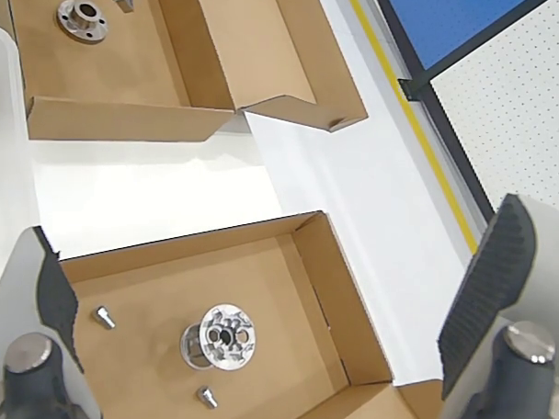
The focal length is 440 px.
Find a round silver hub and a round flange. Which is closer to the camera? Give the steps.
Round silver hub: at (219, 336), depth ≈ 38.6 cm
Round flange: at (82, 19), depth ≈ 47.3 cm
Comparison: 38.6 < 47.3
Answer: round silver hub
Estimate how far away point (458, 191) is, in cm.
221.5
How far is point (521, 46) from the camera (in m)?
1.874
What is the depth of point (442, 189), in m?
2.128
